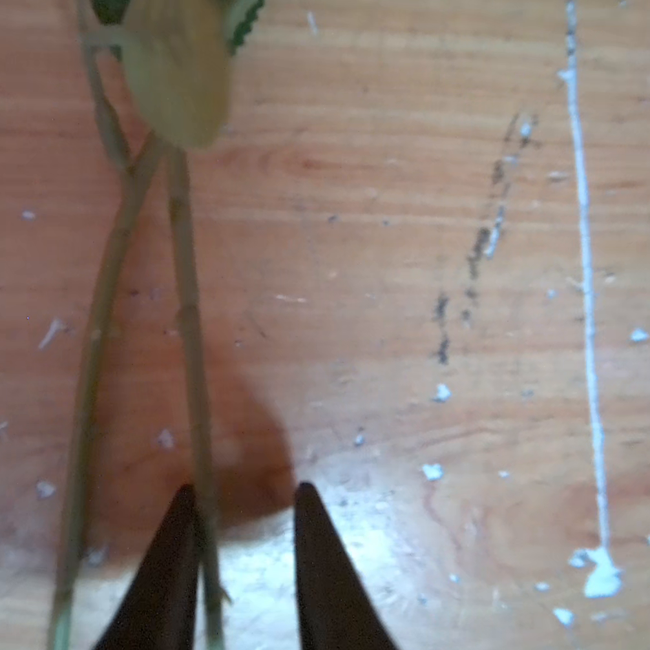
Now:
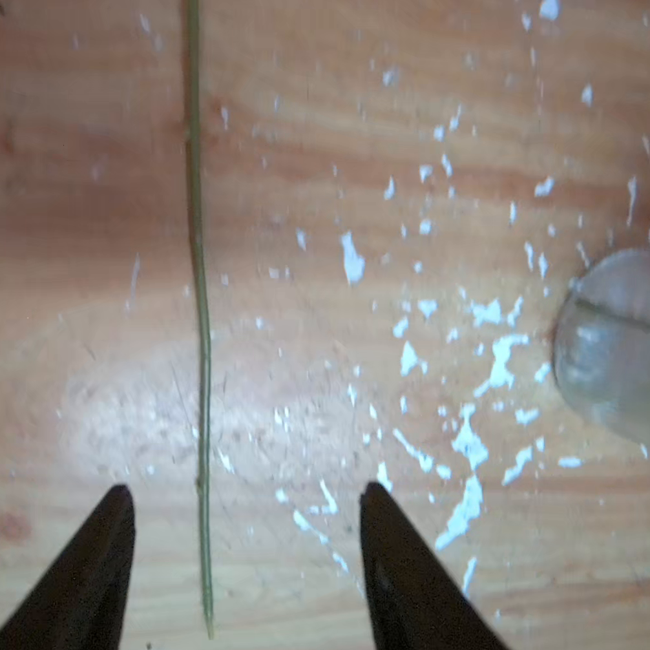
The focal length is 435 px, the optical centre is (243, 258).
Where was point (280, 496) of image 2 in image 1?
out of view
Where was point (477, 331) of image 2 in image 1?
out of view
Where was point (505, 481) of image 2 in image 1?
out of view
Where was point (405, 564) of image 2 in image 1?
on the gripper
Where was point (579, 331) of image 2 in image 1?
out of view
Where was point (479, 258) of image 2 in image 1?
out of view
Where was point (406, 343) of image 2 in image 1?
out of view
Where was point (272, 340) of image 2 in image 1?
out of view
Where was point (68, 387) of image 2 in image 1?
out of view
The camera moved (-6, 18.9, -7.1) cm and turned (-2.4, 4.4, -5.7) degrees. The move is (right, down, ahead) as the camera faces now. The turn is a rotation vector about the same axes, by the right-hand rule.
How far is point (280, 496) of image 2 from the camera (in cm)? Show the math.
Match in image 1: out of view, so can't triangulate
Depth ≈ 19.8 cm
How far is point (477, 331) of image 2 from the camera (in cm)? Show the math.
Match in image 1: out of view, so can't triangulate
Depth ≈ 20.9 cm
